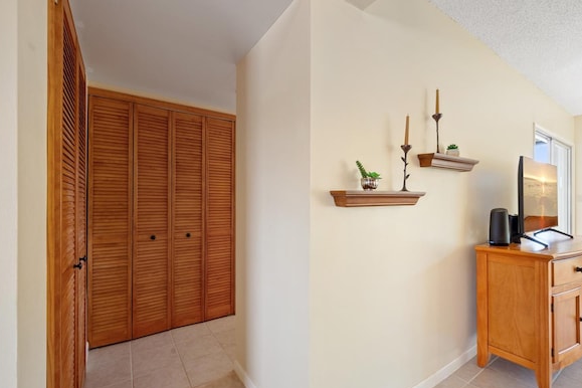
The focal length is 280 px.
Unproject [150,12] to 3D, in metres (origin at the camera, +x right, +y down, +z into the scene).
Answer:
(-0.74, -0.96, 1.48)

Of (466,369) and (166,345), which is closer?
(466,369)

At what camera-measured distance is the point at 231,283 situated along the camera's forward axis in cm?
290

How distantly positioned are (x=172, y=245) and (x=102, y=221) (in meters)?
0.60

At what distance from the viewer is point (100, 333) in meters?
2.28

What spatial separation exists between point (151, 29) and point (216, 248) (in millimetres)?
1935

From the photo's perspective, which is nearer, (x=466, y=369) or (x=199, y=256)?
(x=466, y=369)

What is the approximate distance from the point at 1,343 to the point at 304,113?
4.09 ft

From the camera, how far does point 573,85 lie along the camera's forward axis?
3001mm

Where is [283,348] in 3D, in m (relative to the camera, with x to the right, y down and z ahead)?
(-0.04, 0.81, 1.43)

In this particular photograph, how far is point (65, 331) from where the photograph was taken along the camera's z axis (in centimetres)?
113

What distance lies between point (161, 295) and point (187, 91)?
185cm

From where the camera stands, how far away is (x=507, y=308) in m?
1.85

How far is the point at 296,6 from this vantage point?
4.49 ft

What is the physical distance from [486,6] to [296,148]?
1.67 meters

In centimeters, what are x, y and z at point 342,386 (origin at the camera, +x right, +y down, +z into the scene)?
(25, 95, 134)

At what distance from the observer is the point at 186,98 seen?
102 inches

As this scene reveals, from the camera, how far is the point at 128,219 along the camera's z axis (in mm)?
2395

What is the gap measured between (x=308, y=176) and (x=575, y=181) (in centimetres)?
487

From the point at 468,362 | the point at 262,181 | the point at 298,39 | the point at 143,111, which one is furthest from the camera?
the point at 143,111

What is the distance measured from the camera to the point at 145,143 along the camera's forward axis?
97.5 inches

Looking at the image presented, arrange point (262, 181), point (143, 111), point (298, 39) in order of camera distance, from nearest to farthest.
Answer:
point (298, 39) → point (262, 181) → point (143, 111)
